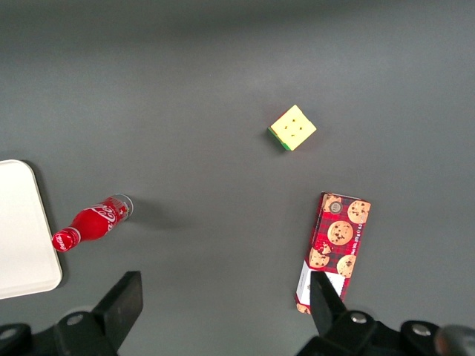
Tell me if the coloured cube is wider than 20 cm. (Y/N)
N
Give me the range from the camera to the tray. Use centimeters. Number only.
55.8
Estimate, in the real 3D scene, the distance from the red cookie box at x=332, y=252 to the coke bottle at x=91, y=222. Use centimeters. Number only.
42.2
